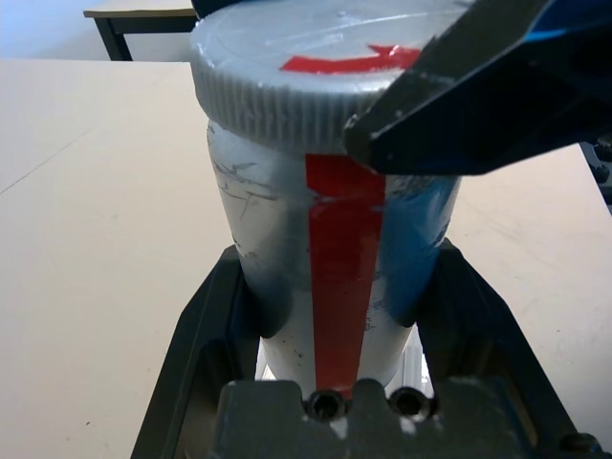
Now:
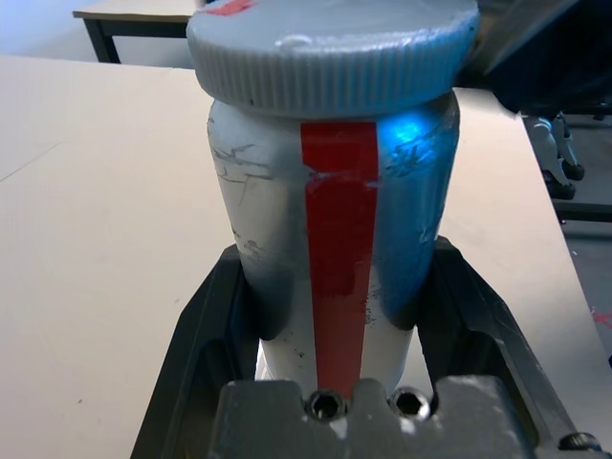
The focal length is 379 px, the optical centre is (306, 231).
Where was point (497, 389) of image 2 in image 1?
on the gripper
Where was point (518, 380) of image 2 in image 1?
on the gripper
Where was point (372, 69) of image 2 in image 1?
moved
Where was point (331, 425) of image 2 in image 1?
on the gripper
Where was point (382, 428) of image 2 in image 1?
on the gripper
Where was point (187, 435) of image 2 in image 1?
on the gripper
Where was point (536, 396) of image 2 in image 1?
on the gripper
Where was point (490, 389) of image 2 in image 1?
on the gripper
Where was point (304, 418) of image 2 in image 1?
on the gripper
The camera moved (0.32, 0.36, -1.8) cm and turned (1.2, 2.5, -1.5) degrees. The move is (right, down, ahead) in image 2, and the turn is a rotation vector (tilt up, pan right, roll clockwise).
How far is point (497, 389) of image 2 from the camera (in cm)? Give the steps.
In image 1: it moves with the camera, so can't triangulate
Depth by eye ≈ 6.1 cm
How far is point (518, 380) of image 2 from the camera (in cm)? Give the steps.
In image 1: it moves with the camera, so can't triangulate
Depth by eye ≈ 6.4 cm
